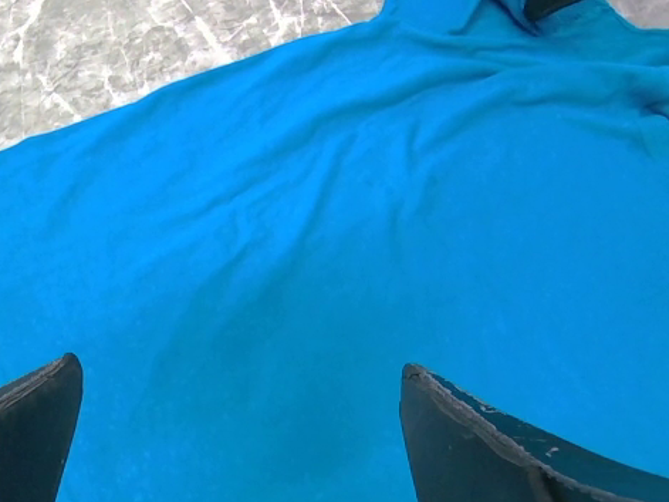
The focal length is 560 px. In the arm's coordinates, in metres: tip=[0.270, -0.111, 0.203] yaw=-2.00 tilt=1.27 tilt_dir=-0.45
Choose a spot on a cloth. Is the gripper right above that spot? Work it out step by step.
Cloth: at (453, 187)
Where the gripper would land: (227, 461)
Offset right in the picture ~ 0.155 m
Offset up in the picture ~ 0.194 m
Picture right, in the arm's axes = (cos(yaw), sin(yaw)) = (cos(-2.00), sin(-2.00)) = (-0.416, -0.909)
Picture up, in the arm's axes = (-sin(yaw), cos(yaw)) = (0.909, -0.416)
Move = offset right * picture right + offset up * picture up = 0.155 * (-0.416, -0.909) + 0.194 * (0.909, -0.416) = (0.112, -0.222) m
Target = tip + move = (0.270, -0.111) + (0.112, -0.222) = (0.382, -0.333) m
Distance to move = sqrt(0.112**2 + (-0.222)**2) = 0.249 m
Lined up (within 0.02 m)? 0.249 >= 0.02, so no
